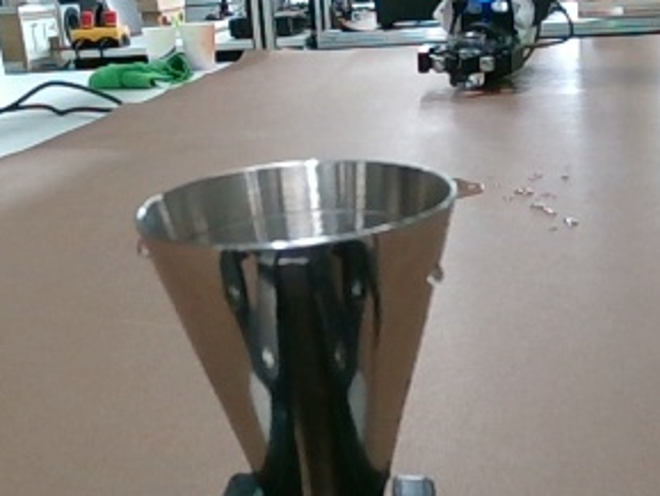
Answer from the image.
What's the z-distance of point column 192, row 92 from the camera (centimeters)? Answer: 126 cm
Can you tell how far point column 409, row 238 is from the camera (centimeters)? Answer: 12 cm
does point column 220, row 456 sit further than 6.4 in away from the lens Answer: Yes
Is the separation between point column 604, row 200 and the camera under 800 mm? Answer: Yes
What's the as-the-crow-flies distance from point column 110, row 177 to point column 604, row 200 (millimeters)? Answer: 404 mm
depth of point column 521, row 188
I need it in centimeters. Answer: 61 cm
